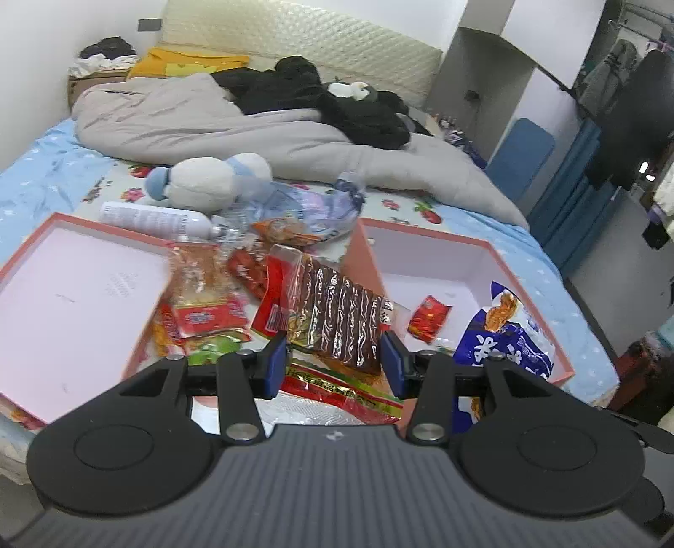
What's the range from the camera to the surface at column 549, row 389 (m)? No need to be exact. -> 0.07 m
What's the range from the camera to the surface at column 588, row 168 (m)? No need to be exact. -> 1.13 m
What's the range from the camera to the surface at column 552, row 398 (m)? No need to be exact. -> 0.06 m
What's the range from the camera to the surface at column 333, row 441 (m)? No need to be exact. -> 0.06 m
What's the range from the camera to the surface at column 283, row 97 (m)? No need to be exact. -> 0.93 m
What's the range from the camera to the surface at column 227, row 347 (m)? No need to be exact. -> 0.40 m
